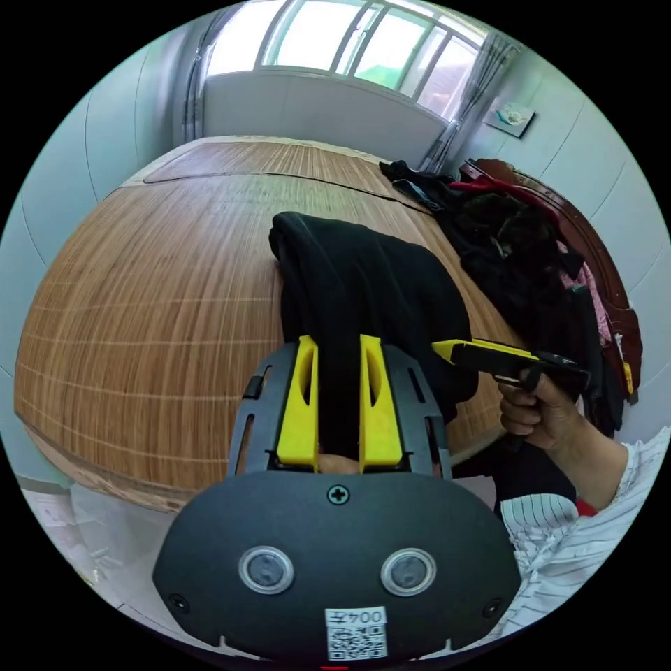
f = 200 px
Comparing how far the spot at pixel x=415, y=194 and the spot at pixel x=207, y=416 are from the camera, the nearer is the spot at pixel x=207, y=416.
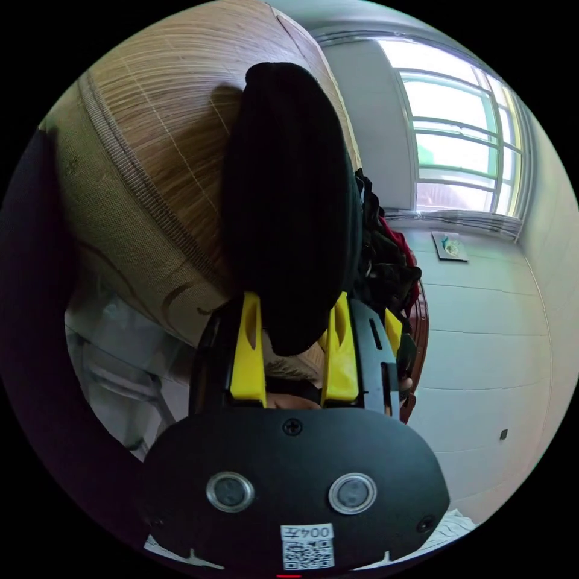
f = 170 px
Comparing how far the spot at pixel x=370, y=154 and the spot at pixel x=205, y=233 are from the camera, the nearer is the spot at pixel x=205, y=233.
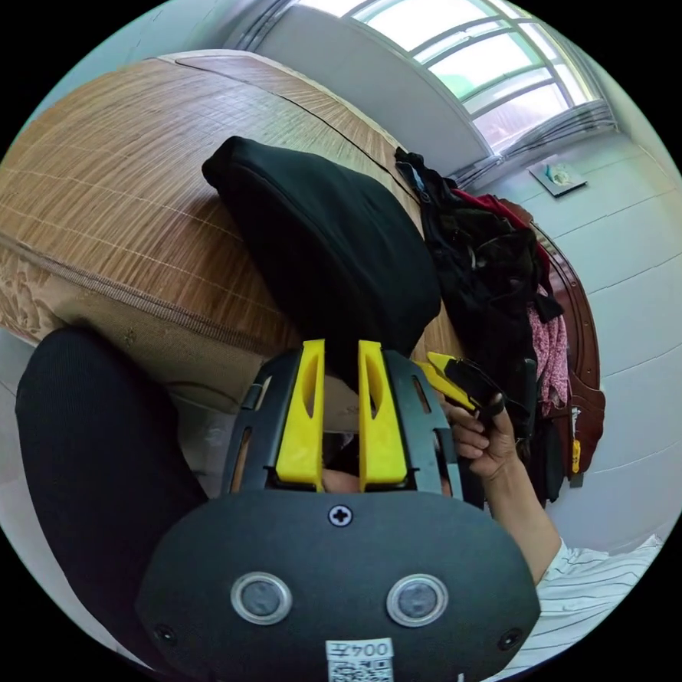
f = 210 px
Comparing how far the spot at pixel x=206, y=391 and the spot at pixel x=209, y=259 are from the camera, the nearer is the spot at pixel x=209, y=259.
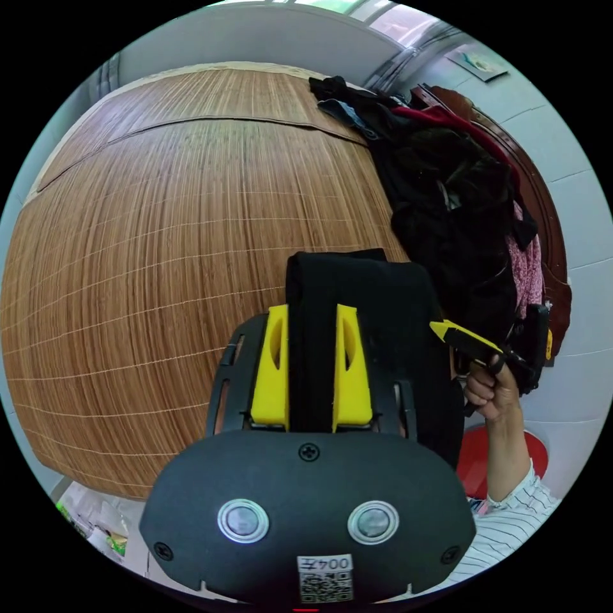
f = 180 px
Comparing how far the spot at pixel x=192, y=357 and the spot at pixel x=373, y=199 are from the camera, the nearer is the spot at pixel x=192, y=357.
